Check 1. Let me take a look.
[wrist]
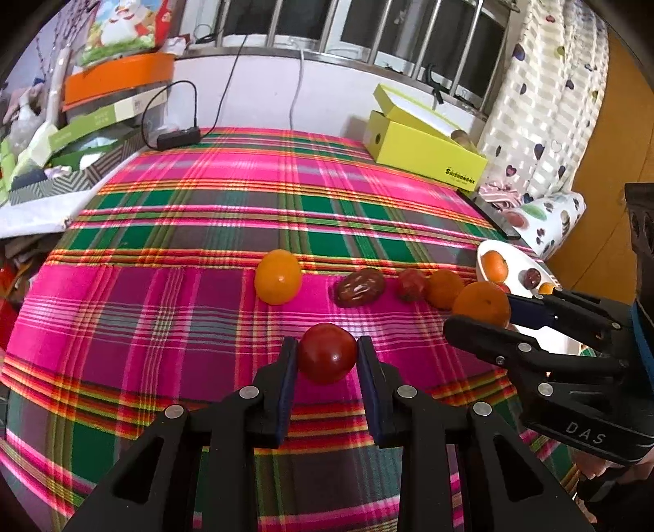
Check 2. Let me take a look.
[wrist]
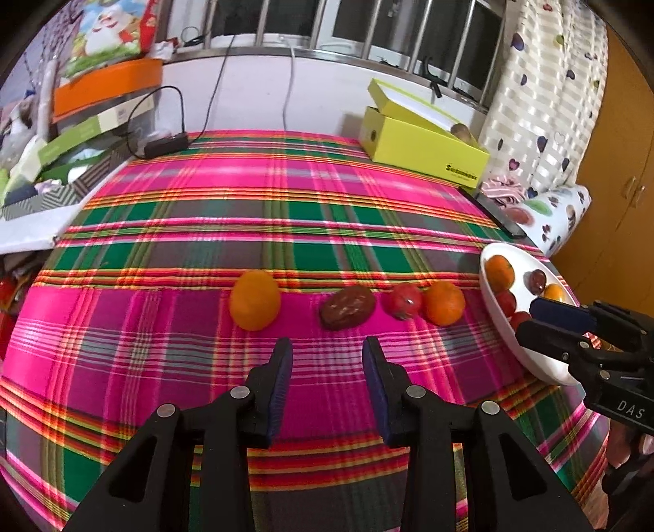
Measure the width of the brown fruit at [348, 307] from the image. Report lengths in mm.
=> 27 millimetres.
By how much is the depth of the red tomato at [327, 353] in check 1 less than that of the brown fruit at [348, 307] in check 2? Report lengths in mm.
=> 55 millimetres.
